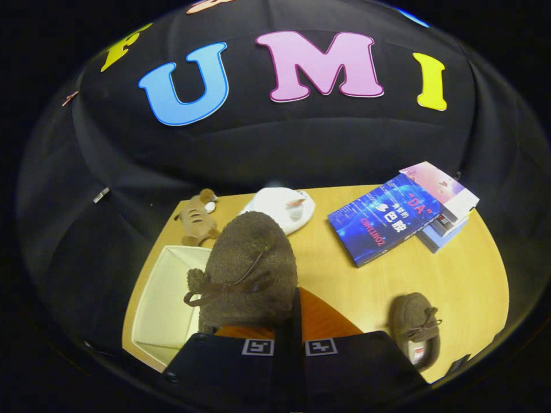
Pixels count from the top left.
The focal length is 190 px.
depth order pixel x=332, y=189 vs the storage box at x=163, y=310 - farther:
pixel x=332, y=189
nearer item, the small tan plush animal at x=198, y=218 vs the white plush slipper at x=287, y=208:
white plush slipper
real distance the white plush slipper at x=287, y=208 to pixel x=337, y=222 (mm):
131
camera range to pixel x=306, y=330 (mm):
76
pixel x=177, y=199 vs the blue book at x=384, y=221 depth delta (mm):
433
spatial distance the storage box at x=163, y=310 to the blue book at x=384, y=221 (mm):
539
